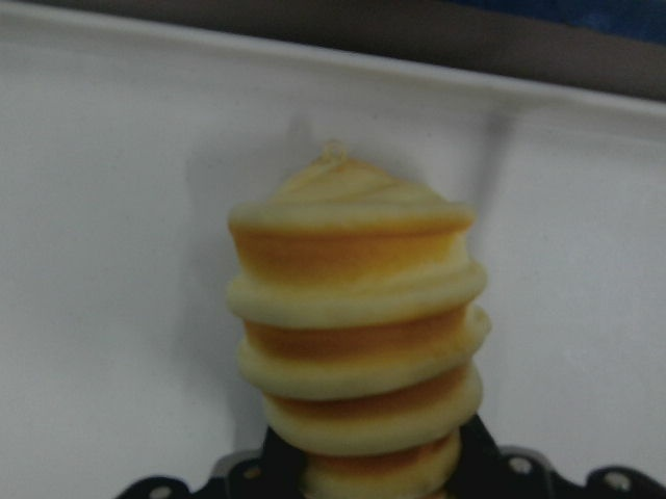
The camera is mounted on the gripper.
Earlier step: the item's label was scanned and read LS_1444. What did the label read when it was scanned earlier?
LS_1444
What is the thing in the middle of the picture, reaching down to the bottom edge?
A spiral-ridged, bread-like item
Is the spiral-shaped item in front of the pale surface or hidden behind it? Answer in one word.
Front
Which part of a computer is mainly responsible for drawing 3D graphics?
The graphics card (GPU)
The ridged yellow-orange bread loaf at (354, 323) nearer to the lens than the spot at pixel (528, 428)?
Yes.
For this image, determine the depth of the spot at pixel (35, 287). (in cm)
Around 14.2 cm.
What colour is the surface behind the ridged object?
It is a greyish white.
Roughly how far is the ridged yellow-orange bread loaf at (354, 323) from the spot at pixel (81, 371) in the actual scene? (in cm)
Around 10.1 cm.
